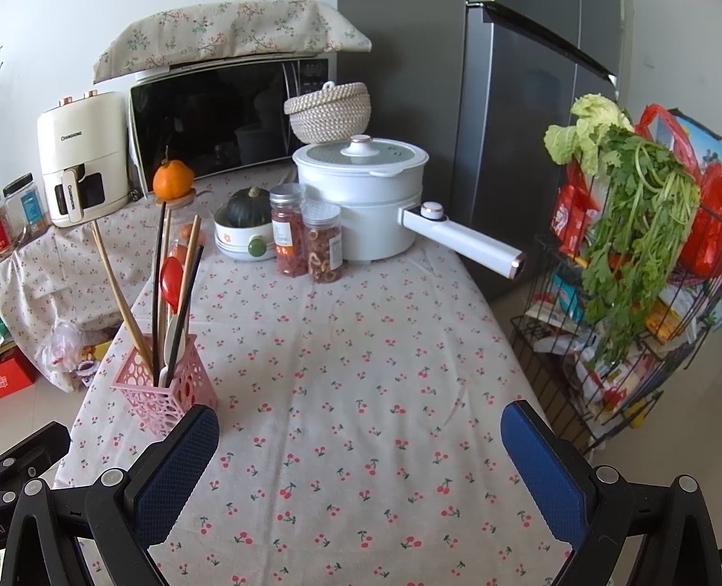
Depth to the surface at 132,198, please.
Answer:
63.4 centimeters
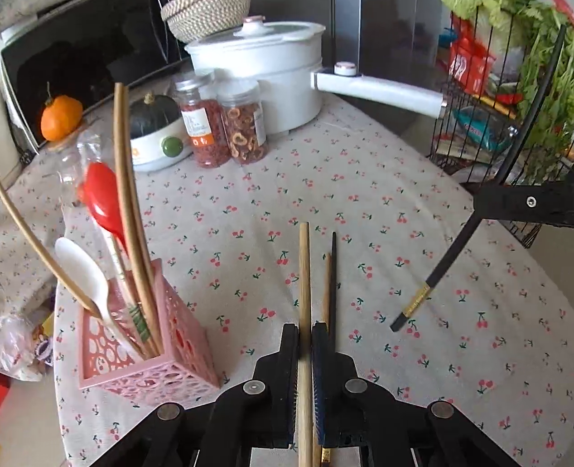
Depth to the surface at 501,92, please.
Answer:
31.1 centimeters
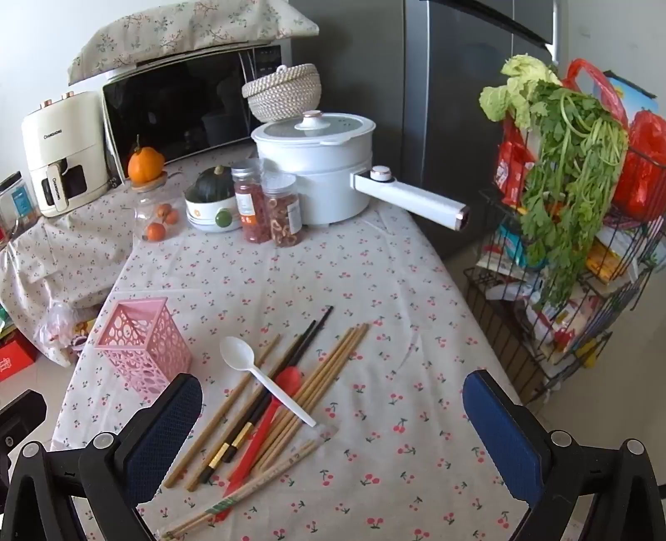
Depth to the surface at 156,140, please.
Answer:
58.1 centimeters
